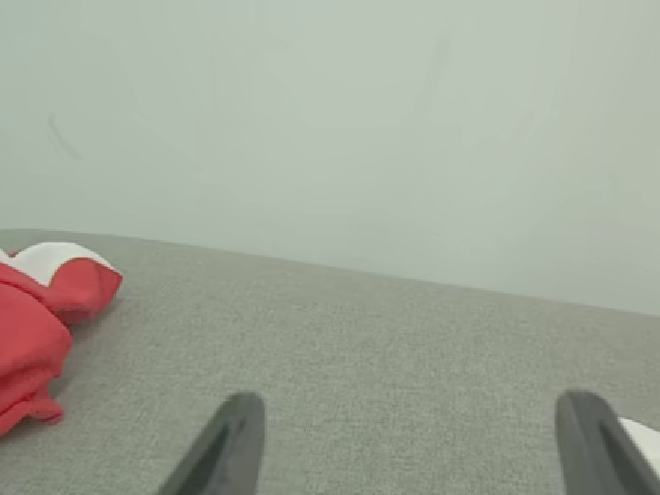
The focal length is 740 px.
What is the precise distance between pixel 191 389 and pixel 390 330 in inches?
4.70

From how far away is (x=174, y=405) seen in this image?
317 mm

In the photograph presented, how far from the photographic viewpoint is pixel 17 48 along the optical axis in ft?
2.180

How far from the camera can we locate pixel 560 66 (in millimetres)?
610

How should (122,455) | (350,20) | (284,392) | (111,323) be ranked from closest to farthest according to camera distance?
(122,455), (284,392), (111,323), (350,20)

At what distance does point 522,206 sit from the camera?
2.120ft

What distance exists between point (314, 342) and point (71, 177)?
395 millimetres

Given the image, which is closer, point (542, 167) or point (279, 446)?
point (279, 446)

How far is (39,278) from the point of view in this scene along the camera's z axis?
1.244 feet

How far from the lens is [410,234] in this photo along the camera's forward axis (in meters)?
0.667

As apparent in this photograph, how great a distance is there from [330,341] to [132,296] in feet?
0.398

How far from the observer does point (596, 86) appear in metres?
0.611

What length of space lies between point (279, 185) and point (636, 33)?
1.043 feet

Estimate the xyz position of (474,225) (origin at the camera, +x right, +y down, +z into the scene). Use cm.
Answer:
(13.0, -1.9, 65.8)

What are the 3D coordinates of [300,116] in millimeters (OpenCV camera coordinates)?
(-22, -107, 650)

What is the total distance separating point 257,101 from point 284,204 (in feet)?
0.290

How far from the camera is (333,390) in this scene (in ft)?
1.098

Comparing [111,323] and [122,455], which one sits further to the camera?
[111,323]

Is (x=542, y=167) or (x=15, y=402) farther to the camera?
(x=542, y=167)

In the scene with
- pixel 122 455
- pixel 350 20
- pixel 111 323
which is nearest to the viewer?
pixel 122 455

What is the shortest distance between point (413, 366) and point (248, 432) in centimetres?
27.1

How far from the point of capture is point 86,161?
2.249ft

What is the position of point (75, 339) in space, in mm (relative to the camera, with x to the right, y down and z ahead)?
(-125, 46, 371)
